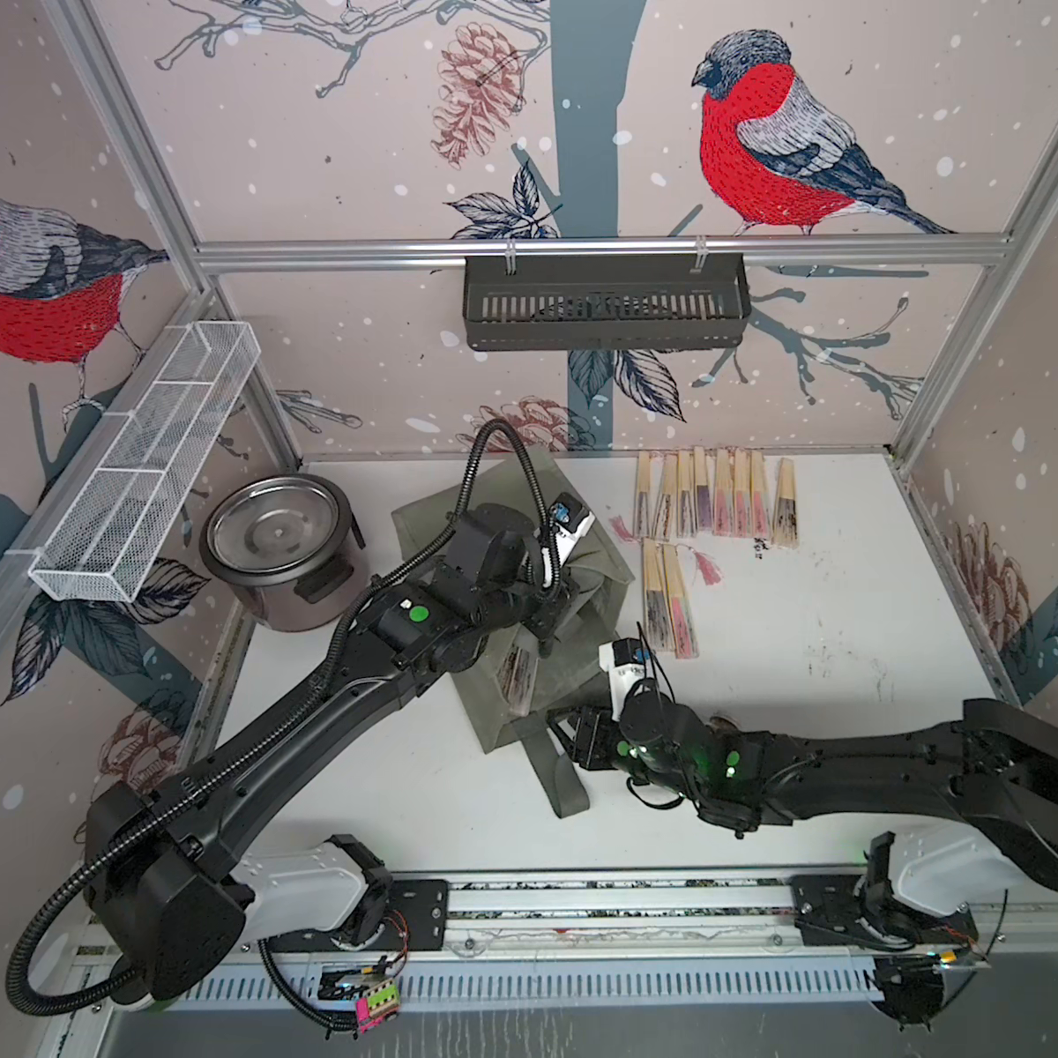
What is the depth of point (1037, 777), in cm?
47.9
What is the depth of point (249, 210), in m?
0.91
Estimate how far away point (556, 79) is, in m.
0.81
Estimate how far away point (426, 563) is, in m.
0.58
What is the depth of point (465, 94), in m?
0.82
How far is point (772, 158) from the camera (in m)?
0.88
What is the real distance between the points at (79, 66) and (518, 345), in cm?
60.1
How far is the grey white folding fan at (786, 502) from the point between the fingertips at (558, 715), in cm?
59.8
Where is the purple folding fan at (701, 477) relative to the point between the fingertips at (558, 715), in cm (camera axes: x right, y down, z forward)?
26.2, -31.6, 38.8
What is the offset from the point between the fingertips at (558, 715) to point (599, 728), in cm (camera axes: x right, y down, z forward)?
4.6, -1.7, -9.8
